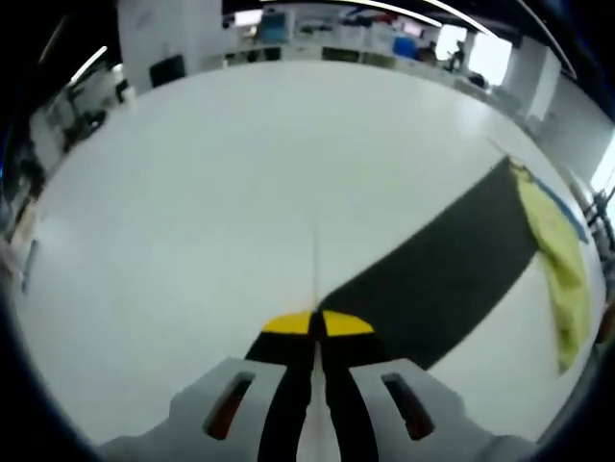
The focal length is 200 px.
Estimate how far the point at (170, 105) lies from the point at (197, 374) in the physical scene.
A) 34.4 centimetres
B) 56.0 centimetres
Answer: B) 56.0 centimetres
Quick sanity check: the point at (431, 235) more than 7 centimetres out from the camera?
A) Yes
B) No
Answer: A) Yes
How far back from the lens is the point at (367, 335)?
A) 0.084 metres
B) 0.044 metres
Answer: A) 0.084 metres
